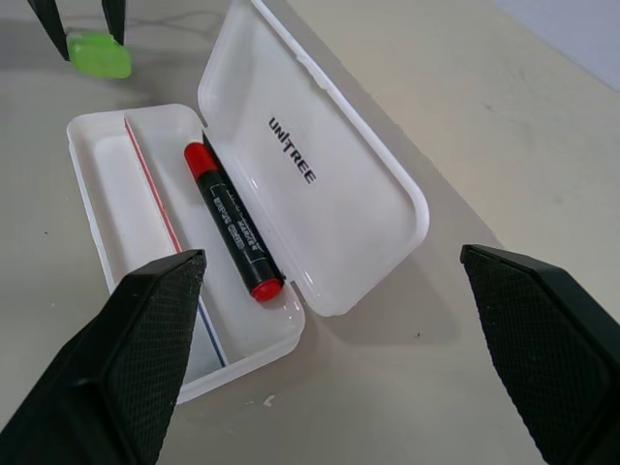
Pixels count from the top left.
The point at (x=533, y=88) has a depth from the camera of 48 cm.
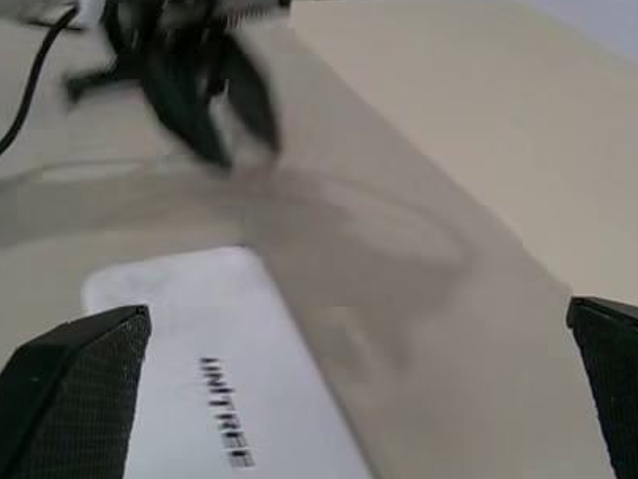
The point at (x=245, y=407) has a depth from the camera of 27 cm.
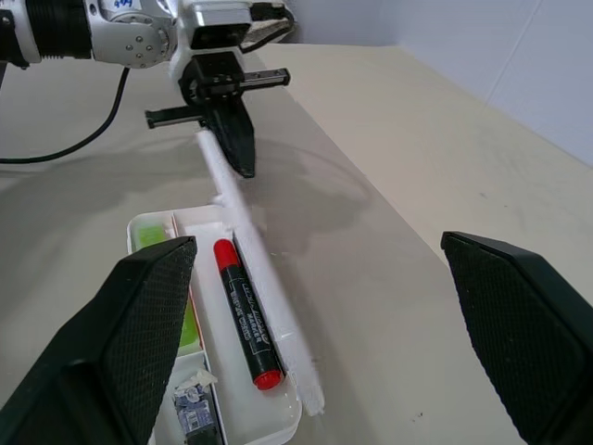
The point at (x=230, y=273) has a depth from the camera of 27 cm.
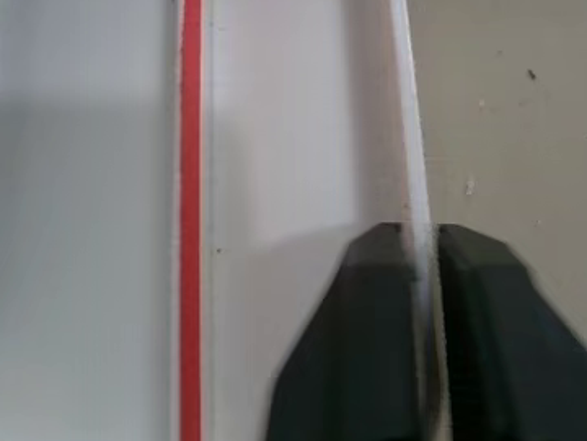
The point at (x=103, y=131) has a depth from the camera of 13 cm.
